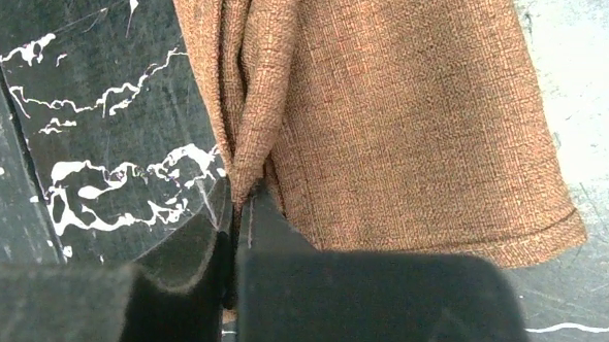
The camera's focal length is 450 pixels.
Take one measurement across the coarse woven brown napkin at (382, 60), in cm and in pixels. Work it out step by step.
True size ≈ 9.8 cm
Endpoints: (209, 114), (516, 19)
Size in the image = sqrt((516 - 209)^2 + (114 - 19)^2) = 321 px
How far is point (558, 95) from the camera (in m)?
0.14
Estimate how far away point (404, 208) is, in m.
0.15
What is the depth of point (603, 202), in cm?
14.0
